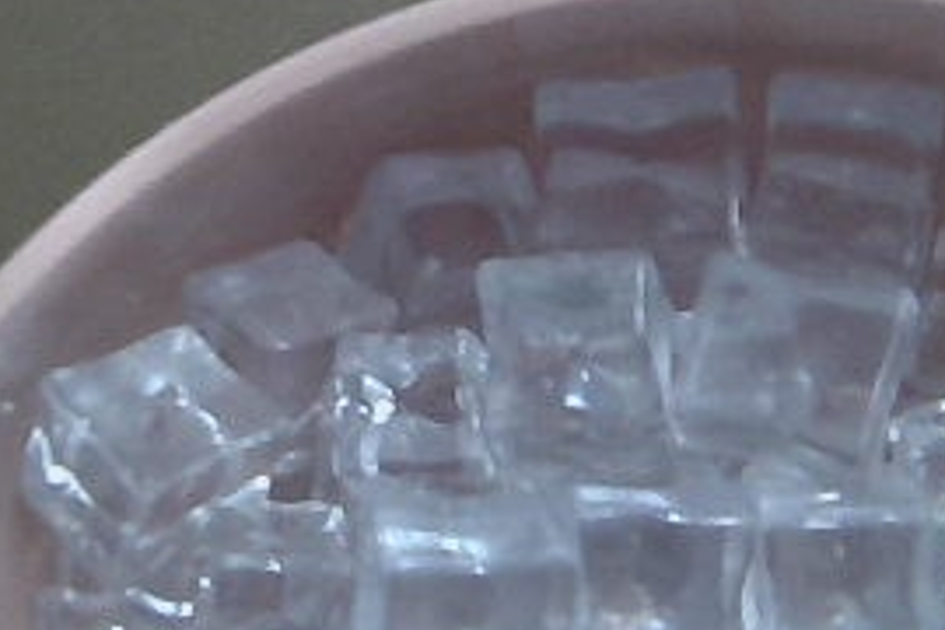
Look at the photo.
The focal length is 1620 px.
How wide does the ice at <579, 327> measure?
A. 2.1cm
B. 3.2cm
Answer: A.
